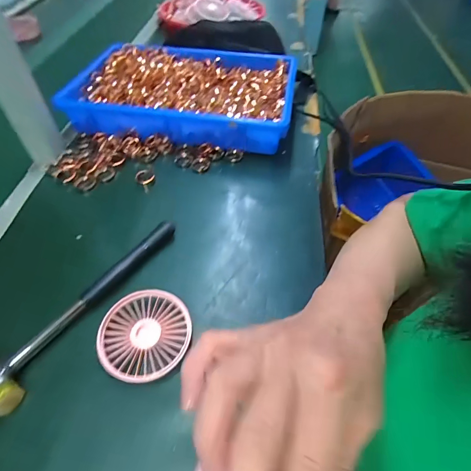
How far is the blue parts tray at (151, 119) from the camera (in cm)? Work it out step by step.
Edge pixels: (53, 96), (291, 120)
Actual size ≈ 42.2 cm
Size in pixels = √((291 − 53)² + (120 − 96)²) = 239 px
Focal length ≈ 320 px
Depth = focal length × actual size / size in pixels = 320 × 42.2 / 239 = 56.5 cm
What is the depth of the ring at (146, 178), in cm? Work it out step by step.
Edge pixels: (135, 177), (155, 177)
Actual size ≈ 3.0 cm
Size in pixels = 155 − 135 = 20 px
Depth = focal length × actual size / size in pixels = 320 × 3.0 / 20 = 48.0 cm
